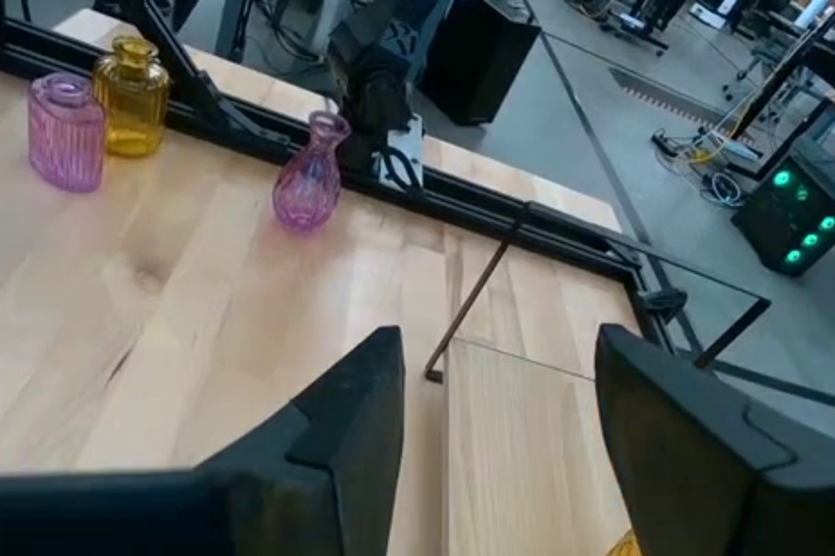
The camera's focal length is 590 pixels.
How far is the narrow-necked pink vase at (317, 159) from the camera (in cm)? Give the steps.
Actual size ~ 11.5 cm
Edge pixels: (294, 231), (333, 113)
Size in the image = sqrt((333 - 294)**2 + (231 - 113)**2) = 124 px
Distance from the camera = focal length * actual size / size in the image = 590 * 11.5 / 124 = 54.7 cm
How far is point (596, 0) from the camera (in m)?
5.595
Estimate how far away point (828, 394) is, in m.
2.536
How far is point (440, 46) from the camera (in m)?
3.038
